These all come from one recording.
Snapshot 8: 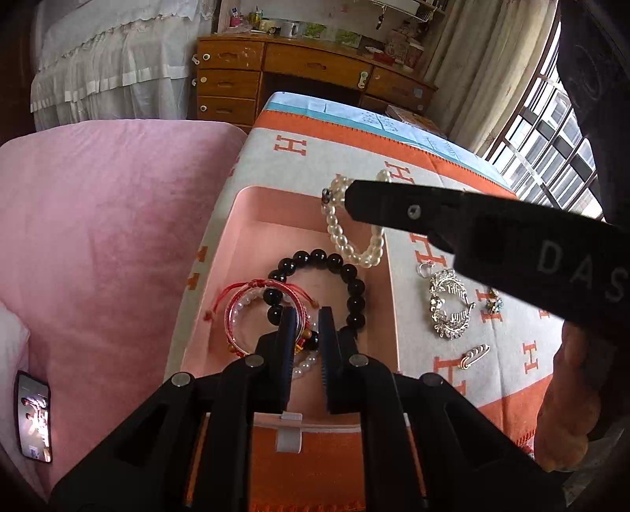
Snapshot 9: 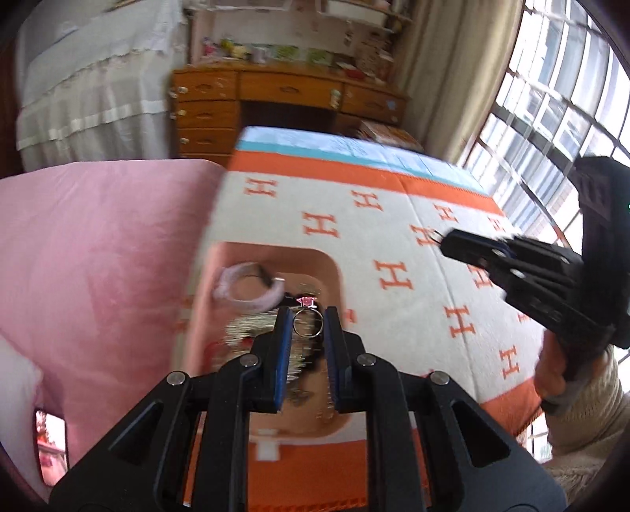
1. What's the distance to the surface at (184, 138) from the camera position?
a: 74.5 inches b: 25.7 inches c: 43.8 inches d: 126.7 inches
c
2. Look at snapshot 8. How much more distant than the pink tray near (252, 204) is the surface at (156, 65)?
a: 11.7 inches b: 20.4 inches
b
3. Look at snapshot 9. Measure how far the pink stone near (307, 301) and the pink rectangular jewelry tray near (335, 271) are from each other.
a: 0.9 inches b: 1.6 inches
b
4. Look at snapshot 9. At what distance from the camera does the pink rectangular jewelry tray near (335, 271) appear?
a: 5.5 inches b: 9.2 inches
b
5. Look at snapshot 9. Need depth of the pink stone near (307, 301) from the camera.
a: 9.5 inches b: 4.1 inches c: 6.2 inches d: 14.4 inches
a
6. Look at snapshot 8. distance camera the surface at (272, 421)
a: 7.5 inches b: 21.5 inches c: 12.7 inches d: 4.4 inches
d
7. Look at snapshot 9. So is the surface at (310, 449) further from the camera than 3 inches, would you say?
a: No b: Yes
b
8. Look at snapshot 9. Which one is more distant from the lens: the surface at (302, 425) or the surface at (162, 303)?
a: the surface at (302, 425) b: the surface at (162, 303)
b
